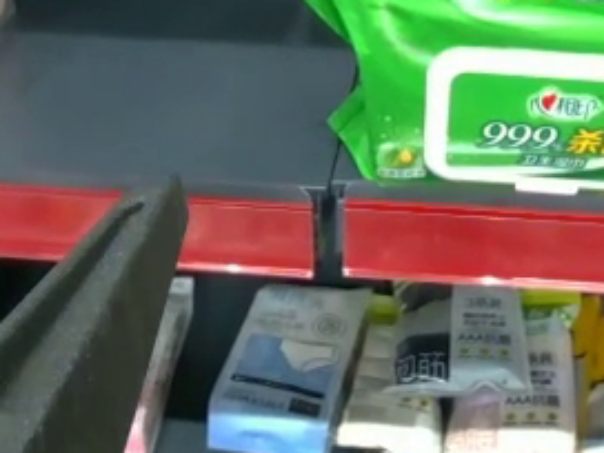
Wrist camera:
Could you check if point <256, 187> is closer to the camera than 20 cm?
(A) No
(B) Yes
A
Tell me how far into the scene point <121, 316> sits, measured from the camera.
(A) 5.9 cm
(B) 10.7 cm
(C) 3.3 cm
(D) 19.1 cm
B
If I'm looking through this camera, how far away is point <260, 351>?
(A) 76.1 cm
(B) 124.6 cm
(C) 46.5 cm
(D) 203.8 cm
A
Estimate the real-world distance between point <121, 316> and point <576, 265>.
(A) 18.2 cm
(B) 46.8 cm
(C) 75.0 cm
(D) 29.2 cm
D
